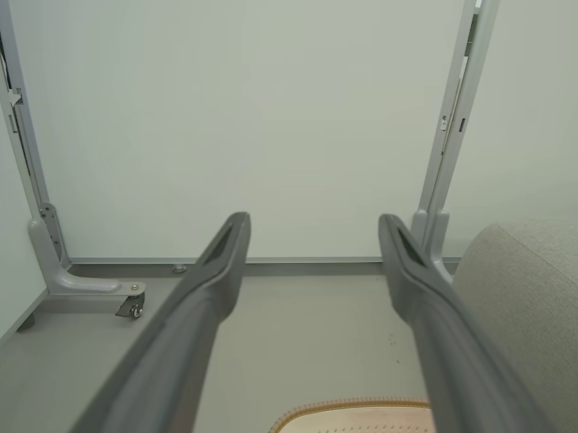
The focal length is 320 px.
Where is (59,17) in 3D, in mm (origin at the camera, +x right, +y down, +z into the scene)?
(-456, -396, 628)

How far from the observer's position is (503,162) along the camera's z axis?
2.799 feet

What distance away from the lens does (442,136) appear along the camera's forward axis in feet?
2.663

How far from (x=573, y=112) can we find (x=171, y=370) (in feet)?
3.682

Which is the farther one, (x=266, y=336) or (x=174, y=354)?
(x=266, y=336)

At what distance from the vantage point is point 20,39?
63.9 cm

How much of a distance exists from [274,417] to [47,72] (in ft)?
2.720

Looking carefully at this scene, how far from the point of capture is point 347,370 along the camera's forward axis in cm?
69.6

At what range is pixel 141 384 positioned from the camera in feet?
0.193

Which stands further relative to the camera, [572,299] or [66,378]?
[66,378]

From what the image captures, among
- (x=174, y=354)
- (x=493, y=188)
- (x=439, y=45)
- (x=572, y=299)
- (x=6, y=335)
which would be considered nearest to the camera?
(x=174, y=354)

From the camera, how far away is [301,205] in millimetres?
862

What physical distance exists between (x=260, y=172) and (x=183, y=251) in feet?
1.012

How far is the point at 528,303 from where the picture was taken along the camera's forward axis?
0.503m

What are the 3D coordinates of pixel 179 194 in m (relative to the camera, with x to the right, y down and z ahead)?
(-0.271, -0.056, 0.819)

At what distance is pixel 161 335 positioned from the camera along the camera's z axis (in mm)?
67

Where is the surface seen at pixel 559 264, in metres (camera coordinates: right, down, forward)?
(0.437, 0.078, 0.492)

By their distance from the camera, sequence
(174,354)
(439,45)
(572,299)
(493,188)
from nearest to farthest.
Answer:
(174,354)
(572,299)
(439,45)
(493,188)

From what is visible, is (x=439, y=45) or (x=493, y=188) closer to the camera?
(x=439, y=45)

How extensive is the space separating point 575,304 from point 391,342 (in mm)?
406

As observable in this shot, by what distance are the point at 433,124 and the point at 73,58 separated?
0.828 metres

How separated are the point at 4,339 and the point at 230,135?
1.993ft

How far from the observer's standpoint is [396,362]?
714mm
